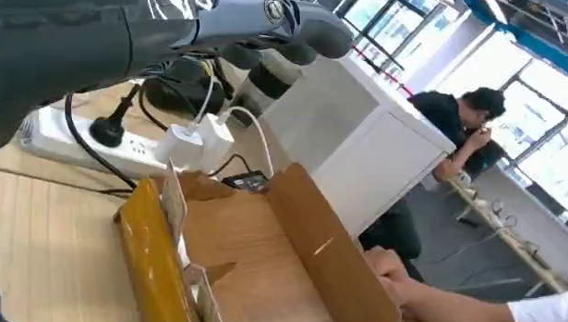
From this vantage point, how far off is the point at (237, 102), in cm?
80.8

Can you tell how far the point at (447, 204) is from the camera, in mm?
2708

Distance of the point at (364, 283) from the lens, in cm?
36.6

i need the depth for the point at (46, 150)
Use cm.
37.8

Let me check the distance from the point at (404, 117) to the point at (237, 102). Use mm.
375

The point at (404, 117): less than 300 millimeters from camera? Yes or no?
no

